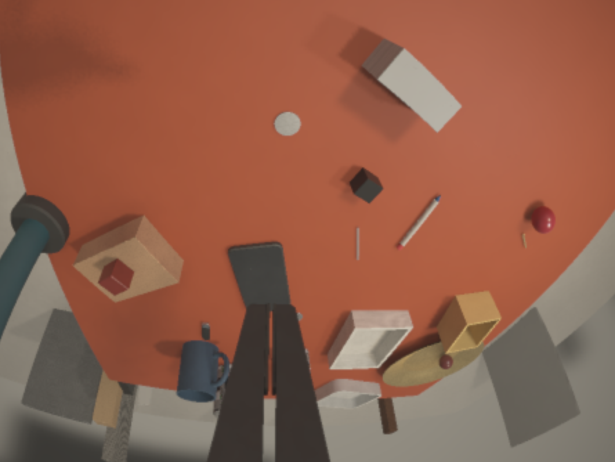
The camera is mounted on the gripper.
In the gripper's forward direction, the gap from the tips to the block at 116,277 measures 15.6 centimeters.
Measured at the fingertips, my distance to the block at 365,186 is 23.7 centimeters.
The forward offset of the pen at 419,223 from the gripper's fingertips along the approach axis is 22.5 centimeters.
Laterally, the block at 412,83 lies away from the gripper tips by 10.8 centimeters right.
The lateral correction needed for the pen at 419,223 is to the right.
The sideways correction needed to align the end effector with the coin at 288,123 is 1.3 centimeters right.
